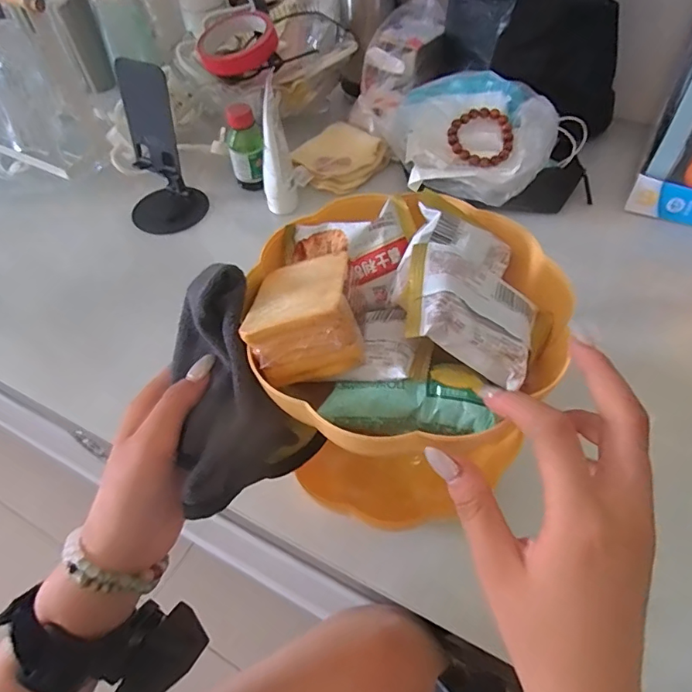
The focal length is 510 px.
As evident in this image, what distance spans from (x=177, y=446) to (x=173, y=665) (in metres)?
0.133

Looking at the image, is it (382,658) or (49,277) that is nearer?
(382,658)

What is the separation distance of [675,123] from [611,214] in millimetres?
110

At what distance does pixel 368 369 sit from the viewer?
0.269 m

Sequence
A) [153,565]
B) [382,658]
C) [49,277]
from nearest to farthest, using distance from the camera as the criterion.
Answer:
[153,565], [382,658], [49,277]

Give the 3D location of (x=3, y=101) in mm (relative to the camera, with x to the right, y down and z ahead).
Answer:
(-412, -295, 611)

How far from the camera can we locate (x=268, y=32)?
59.1 centimetres

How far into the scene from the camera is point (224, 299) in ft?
0.898

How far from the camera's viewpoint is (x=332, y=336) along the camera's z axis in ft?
0.824

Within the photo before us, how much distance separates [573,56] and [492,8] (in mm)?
101

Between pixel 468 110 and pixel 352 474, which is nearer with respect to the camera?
pixel 352 474

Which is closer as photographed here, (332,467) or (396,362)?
(396,362)

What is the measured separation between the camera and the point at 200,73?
2.268 feet

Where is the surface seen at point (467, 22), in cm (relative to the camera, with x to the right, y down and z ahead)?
(13.6, -36.0, 56.5)

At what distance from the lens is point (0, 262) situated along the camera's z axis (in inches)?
40.26

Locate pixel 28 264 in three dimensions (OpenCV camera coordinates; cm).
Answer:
(-65.6, -16.9, 104.9)

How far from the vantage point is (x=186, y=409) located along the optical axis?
0.277 m

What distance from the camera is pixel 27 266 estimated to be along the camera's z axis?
105.0cm

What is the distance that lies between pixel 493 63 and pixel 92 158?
0.510 m

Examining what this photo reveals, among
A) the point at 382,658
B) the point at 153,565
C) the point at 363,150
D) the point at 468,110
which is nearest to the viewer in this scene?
the point at 153,565

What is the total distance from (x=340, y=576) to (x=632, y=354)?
0.352 m

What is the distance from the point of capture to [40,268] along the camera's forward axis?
3.525 ft

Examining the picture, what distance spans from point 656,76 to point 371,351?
611 mm
